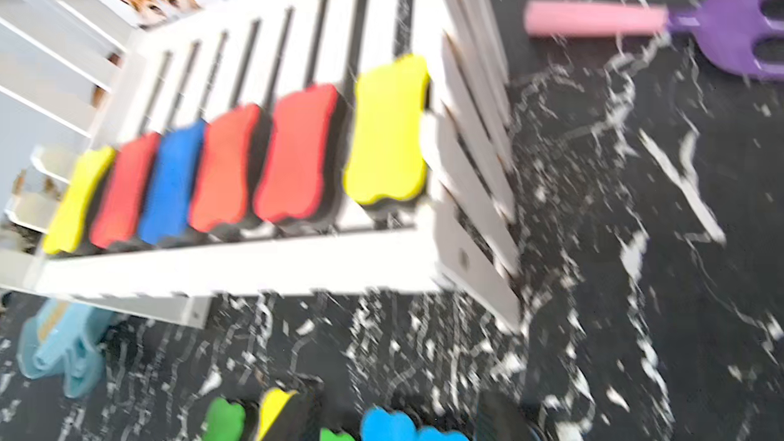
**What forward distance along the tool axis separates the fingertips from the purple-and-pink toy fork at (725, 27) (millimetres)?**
235

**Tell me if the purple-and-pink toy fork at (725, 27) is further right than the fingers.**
yes

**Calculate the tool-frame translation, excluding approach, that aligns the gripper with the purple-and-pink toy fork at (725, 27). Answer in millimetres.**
right by 220, up by 43

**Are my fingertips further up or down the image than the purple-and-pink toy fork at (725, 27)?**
down

